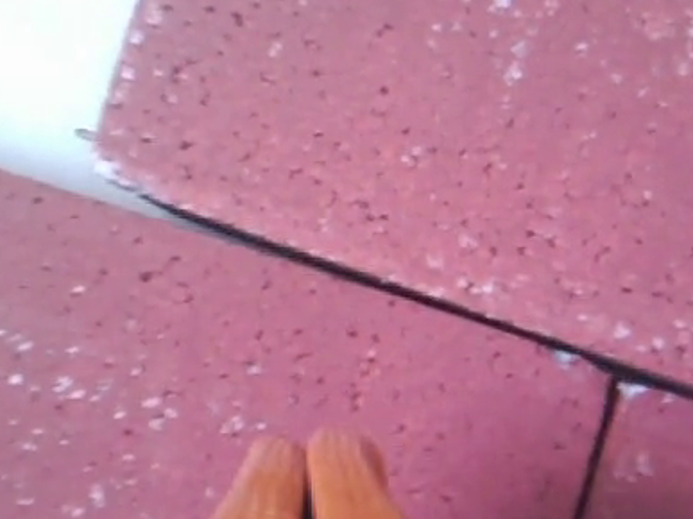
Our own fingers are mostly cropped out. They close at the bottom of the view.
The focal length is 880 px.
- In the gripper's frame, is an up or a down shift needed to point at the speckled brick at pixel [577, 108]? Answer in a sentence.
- In the end effector's frame, pointing straight at the speckled brick at pixel [577, 108] requires the gripper to move up.
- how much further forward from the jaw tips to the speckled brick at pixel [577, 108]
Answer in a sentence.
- Along the gripper's pointing direction, the speckled brick at pixel [577, 108] lies ahead of the fingertips by 6.7 centimeters.
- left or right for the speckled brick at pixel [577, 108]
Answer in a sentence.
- Aligning the TCP with the speckled brick at pixel [577, 108] requires a shift to the right.
